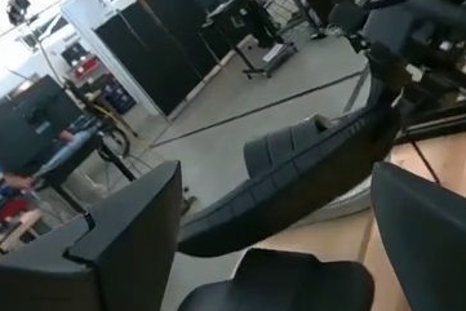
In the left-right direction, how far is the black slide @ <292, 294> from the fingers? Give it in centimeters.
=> Estimate: 4.0 cm right.
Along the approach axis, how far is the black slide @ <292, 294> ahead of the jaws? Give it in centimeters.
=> It's 22.4 cm.
